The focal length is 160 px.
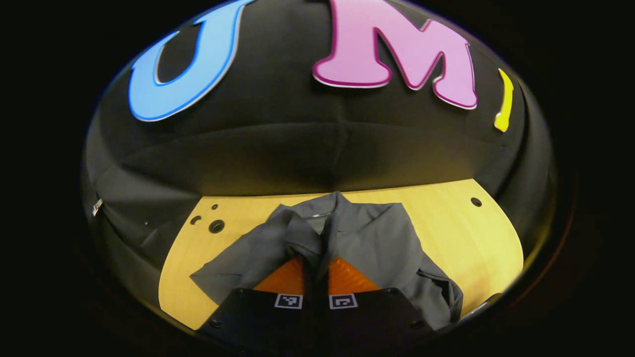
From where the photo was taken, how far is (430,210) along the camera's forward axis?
0.365m

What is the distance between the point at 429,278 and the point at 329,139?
1.197 ft

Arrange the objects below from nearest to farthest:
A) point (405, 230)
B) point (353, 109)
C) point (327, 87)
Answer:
point (327, 87) → point (353, 109) → point (405, 230)

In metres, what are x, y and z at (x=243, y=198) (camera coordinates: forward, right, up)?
(0.472, -0.236, -0.058)

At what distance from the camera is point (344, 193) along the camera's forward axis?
0.454 meters

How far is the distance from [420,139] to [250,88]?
0.333m

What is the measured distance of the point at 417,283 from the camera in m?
0.195

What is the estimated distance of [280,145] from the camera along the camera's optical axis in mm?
276

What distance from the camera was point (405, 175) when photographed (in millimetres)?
385

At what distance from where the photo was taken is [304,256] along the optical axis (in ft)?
0.424

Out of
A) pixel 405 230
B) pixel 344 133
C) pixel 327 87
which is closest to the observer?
pixel 327 87

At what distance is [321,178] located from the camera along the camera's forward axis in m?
0.371

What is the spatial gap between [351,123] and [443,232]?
372mm

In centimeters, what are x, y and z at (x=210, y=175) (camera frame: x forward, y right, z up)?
(33.7, -26.9, 2.0)

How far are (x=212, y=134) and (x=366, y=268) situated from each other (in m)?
0.414

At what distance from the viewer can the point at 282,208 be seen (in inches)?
16.29

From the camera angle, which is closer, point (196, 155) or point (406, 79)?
point (406, 79)

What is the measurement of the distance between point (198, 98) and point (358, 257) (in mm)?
448

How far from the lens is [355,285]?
0.264 feet

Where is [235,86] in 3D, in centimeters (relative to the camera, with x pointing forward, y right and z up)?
(17.3, -12.3, 16.4)

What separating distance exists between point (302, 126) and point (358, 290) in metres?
0.254

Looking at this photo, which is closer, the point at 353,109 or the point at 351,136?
the point at 353,109

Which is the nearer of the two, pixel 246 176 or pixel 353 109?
pixel 353 109
